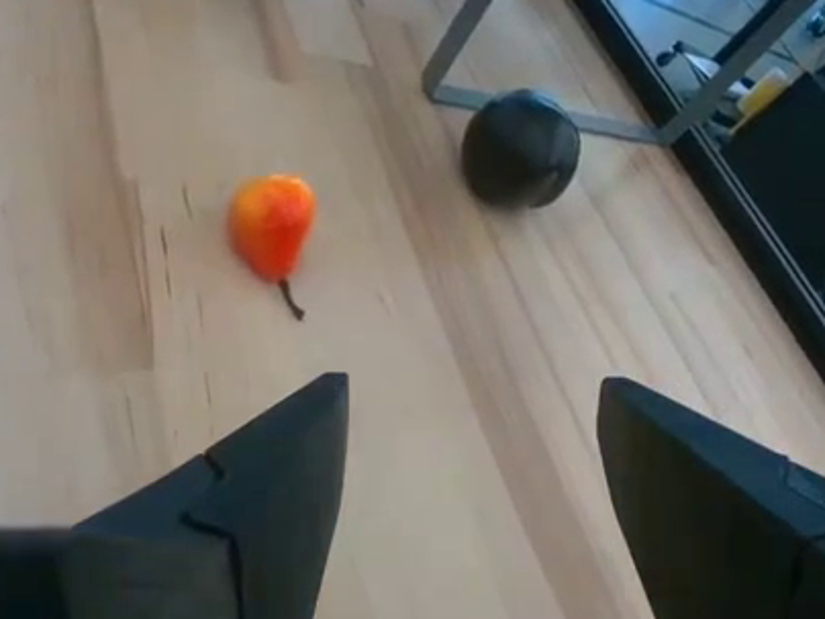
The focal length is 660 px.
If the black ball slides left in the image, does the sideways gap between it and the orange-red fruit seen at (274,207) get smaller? yes
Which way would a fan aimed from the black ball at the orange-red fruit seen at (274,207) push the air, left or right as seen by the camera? left
